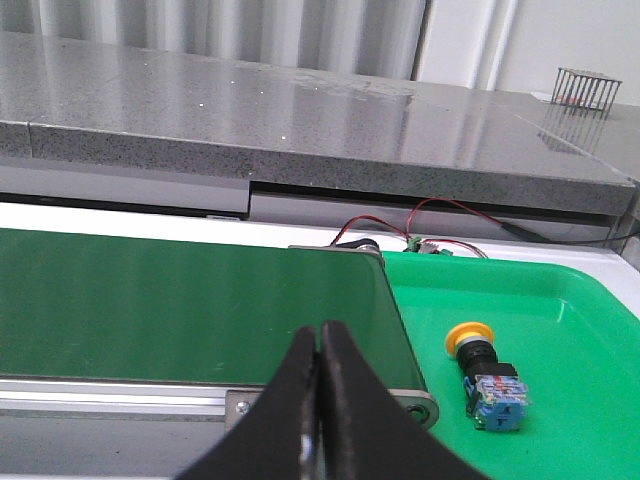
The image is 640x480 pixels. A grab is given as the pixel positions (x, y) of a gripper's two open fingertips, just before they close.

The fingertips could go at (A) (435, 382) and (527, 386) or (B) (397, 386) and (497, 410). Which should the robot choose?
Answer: A

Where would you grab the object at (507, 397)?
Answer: [[439, 377], [536, 400]]

